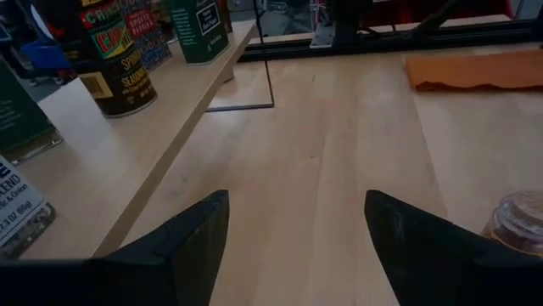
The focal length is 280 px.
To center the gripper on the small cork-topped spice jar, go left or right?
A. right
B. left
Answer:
A
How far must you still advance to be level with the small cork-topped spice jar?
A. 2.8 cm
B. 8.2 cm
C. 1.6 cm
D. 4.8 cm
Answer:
B
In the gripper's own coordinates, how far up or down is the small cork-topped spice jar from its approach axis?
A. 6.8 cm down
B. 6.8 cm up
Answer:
A
